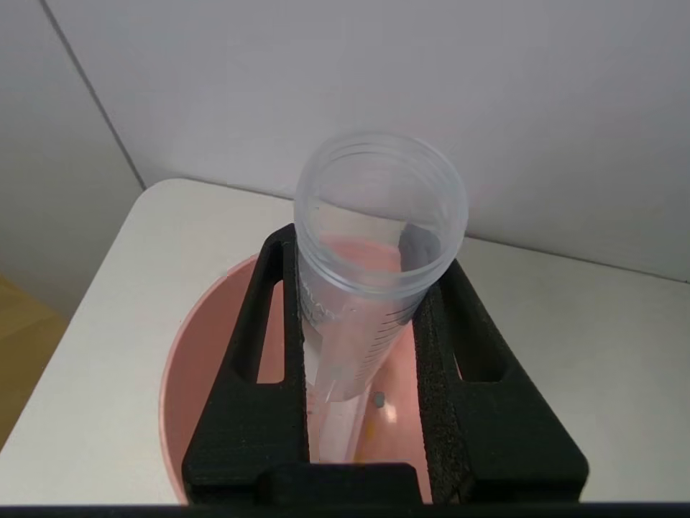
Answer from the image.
In camera coordinates, the spot at 503,246 has a depth of 32cm.
The range from the camera to the spot at 17,197 is 42cm.
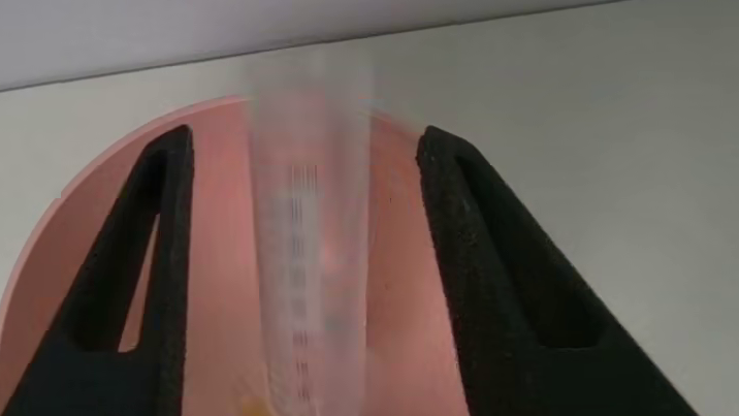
In camera coordinates, the pink bowl at 414,380 has a depth of 23cm.
The range from the camera to the spot at 650,414 is 7cm.
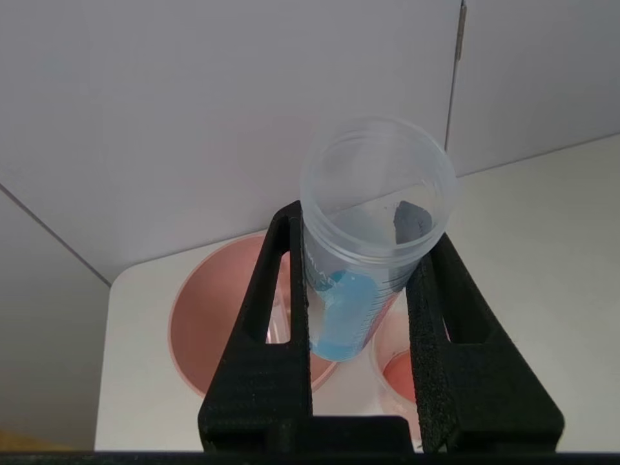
In camera coordinates, the spot at 518,93 has a depth of 39cm.
The range from the camera to the spot at 488,263 is 41cm.
